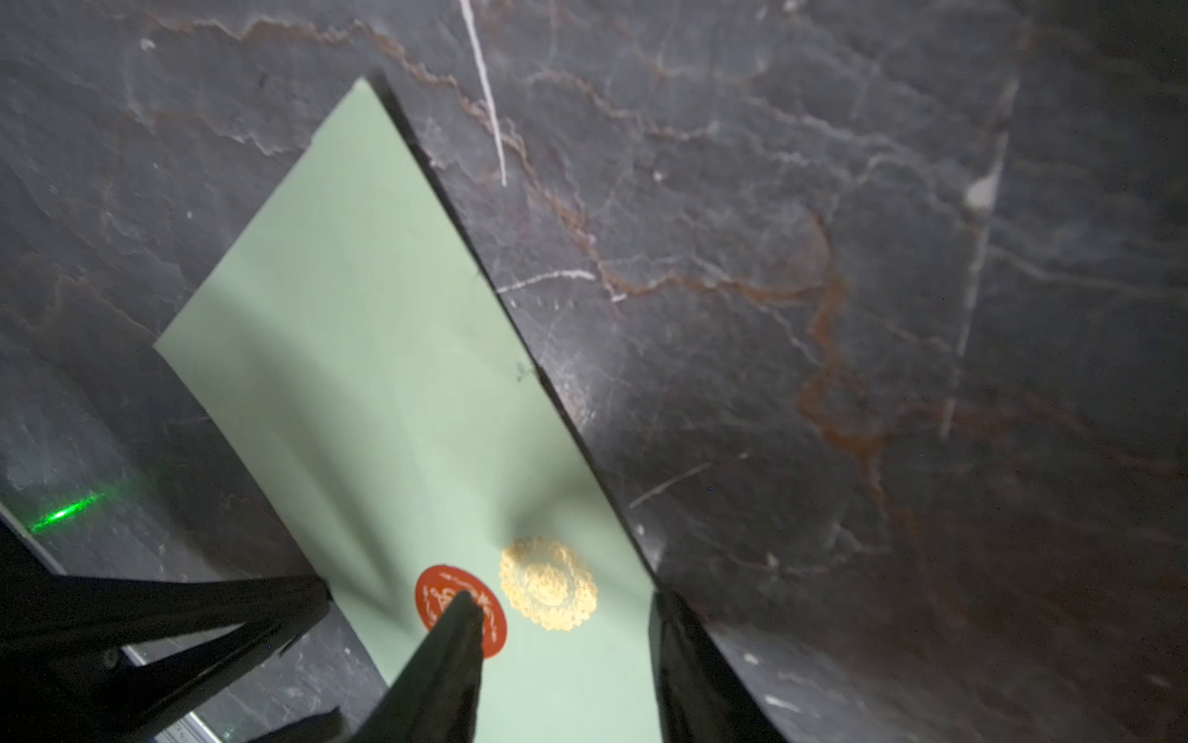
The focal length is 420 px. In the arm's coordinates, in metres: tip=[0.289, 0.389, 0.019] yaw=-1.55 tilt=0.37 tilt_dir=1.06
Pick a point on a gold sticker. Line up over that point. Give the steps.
Gold sticker: at (549, 592)
Spot straight below the gripper: (582, 590)
Offset right in the picture: about -0.009 m
Offset up in the picture: about -0.004 m
Picture right, in the arm's axes = (cos(yaw), sin(yaw)) = (cos(-1.55), sin(-1.55)) = (0.021, -1.000)
Picture up, in the arm's axes = (-sin(yaw), cos(yaw)) = (1.000, 0.021)
Move = offset right * picture right + offset up * picture up = -0.009 * (0.021, -1.000) + (-0.004) * (1.000, 0.021) = (-0.004, 0.009) m
Goal = tip + move = (0.289, 0.389) + (-0.004, 0.009) = (0.285, 0.398) m
Length of the move = sqrt((-0.004)^2 + 0.009^2) = 0.010 m
Lined up before the move (within 0.02 m)? 0.010 < 0.02, so yes
